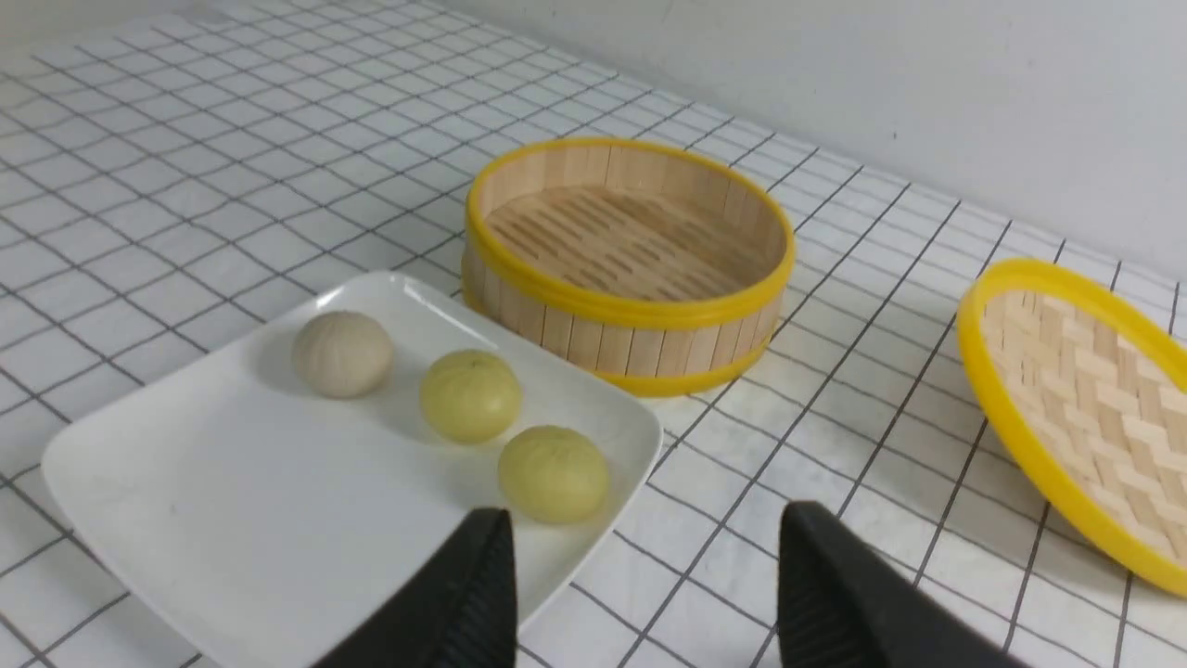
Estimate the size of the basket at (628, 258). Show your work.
True size ~ 20.7 cm
Edges: (467, 216), (779, 308)
Size in the image = sqrt((779 - 467)**2 + (308 - 216)**2) = 325 px
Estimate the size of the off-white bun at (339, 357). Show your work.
True size ~ 5.1 cm
Edges: (310, 387), (376, 321)
Size in the image = sqrt((376 - 310)**2 + (387 - 321)**2) = 93 px
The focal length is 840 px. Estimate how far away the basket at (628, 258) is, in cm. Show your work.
Distance = focal length * true size / size in the image = 840 * 20.7 / 325 = 53.5 cm
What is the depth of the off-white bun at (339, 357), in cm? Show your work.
Distance = focal length * true size / size in the image = 840 * 5.1 / 93 = 46.1 cm
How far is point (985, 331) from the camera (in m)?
0.497
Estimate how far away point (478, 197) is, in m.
0.561
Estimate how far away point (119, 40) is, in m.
0.897
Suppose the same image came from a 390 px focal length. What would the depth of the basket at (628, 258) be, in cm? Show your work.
Distance = focal length * true size / size in the image = 390 * 20.7 / 325 = 24.8 cm
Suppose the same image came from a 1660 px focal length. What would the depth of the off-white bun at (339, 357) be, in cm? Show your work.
Distance = focal length * true size / size in the image = 1660 * 5.1 / 93 = 91.0 cm
